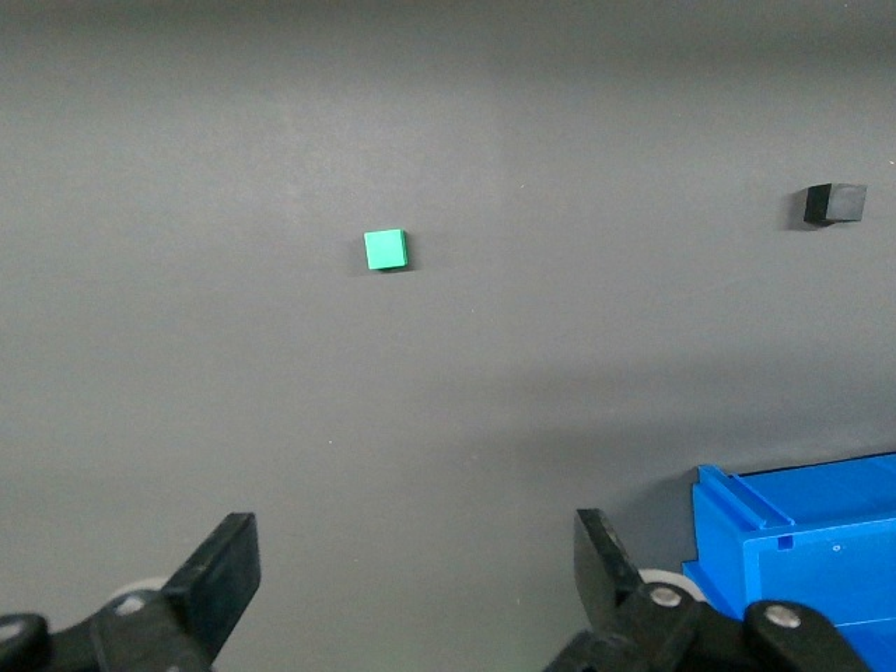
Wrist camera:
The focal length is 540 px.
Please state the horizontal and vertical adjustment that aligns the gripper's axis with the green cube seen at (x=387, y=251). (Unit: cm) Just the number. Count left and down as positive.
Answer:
(5.5, -11.9)
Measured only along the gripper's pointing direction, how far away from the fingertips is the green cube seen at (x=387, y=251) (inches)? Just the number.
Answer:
15.3
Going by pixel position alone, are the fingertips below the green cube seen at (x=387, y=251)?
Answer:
yes
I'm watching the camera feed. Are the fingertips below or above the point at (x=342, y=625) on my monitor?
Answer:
above
